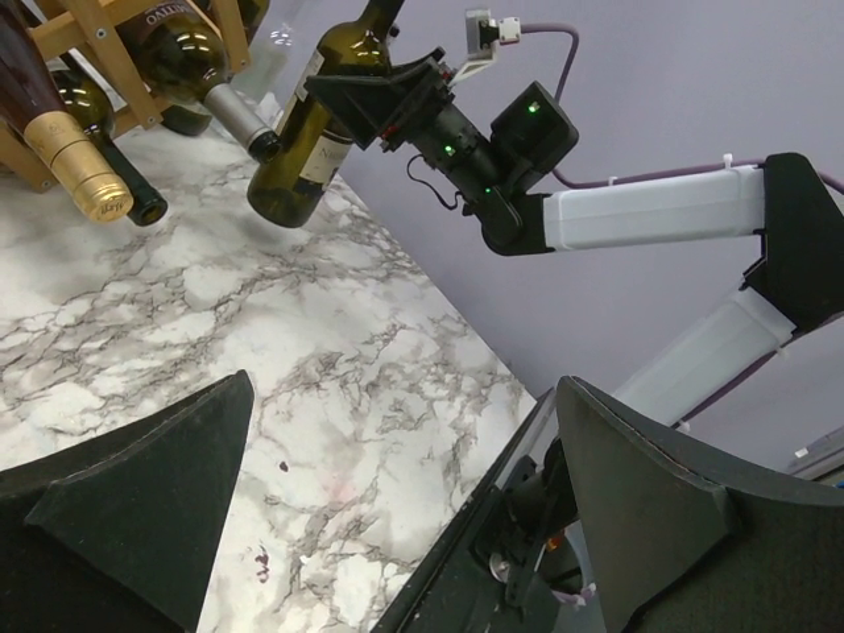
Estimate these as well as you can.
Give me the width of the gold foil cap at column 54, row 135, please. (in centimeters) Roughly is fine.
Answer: 3 centimeters
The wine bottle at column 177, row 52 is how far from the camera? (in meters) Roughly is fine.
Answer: 0.42 meters
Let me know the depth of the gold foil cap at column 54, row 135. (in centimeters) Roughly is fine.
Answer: 30 centimeters
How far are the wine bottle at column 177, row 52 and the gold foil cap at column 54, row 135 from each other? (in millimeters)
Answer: 165 millimeters
